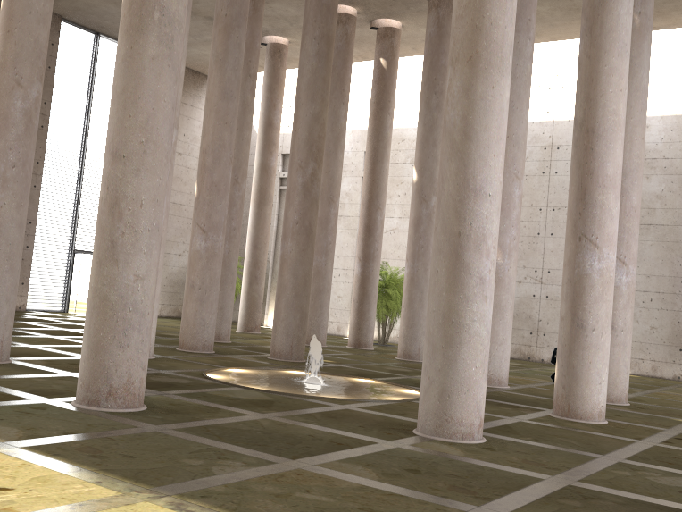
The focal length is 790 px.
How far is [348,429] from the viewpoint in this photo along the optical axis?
958cm

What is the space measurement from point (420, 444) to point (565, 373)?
14.8 ft

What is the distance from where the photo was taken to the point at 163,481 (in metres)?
6.23

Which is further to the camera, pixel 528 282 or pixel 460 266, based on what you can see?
pixel 528 282

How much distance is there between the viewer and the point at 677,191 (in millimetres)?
25002

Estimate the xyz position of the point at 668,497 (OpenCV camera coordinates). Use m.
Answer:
(3.07, 2.26, 7.63)

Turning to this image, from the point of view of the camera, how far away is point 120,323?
917 centimetres

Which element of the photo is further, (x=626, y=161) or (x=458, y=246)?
(x=626, y=161)

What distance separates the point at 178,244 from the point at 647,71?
21620 mm

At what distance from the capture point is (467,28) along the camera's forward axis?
980 cm

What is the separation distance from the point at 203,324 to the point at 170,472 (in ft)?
37.7

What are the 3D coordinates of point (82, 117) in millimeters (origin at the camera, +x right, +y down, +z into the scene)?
(-9540, -5107, 28766)

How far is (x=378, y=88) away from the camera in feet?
82.7

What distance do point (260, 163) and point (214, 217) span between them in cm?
998

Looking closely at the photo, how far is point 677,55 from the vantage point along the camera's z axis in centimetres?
2536

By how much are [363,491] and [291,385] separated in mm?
6918

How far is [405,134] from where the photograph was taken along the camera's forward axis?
30.4 meters

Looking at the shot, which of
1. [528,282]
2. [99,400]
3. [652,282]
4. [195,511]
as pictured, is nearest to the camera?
[195,511]

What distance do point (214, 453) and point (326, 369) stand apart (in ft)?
31.2

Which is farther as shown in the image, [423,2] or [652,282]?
[652,282]

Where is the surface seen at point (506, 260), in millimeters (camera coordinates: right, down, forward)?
(3480, 90, 16815)

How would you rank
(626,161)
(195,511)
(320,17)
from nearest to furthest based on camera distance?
(195,511), (626,161), (320,17)

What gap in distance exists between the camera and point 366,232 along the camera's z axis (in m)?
25.0
